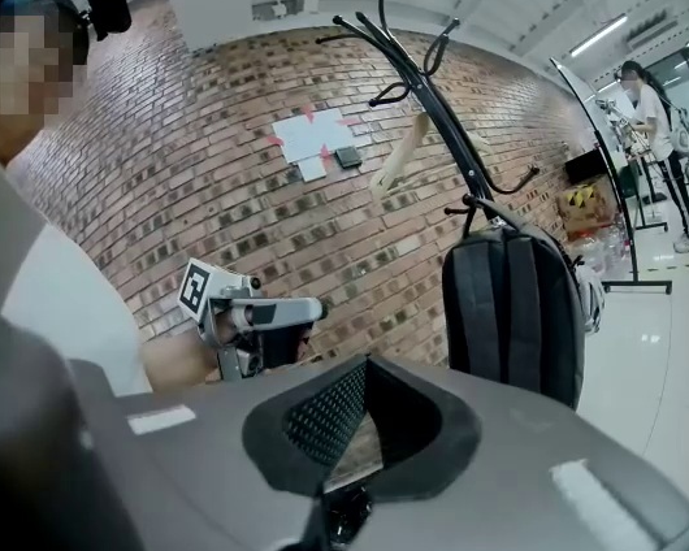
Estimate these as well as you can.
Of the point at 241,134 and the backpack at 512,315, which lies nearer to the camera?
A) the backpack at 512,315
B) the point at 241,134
A
